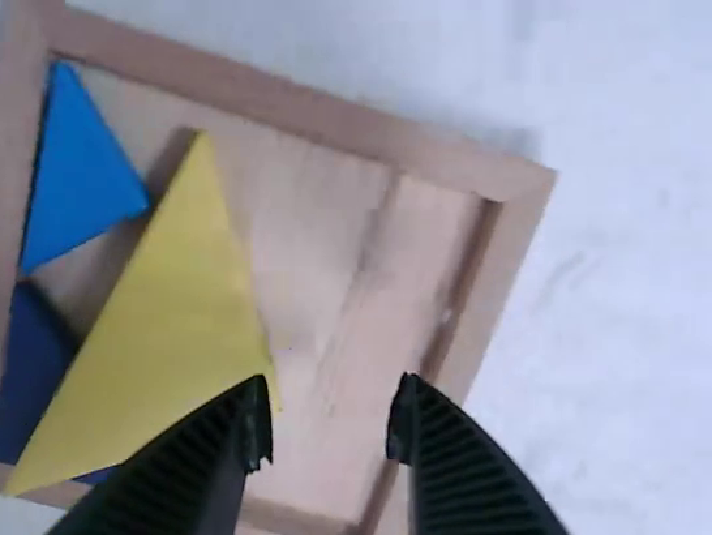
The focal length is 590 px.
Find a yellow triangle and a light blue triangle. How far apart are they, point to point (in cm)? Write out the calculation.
Yellow triangle: pixel (178, 336), depth ≈ 14.7 cm
Light blue triangle: pixel (88, 183), depth ≈ 13.3 cm
Gap in the image plane ≈ 3.9 cm
Depth gap = 14.7 − 13.3 = 1.4 cm
Total distance = √(gap in the image plane² + depth gap²) = √(3.9² + 1.4²) = 4.1 cm
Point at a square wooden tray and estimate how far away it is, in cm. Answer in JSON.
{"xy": [386, 229], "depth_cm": 14.4}
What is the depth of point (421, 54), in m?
0.131
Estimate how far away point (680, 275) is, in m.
0.147
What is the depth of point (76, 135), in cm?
13.0
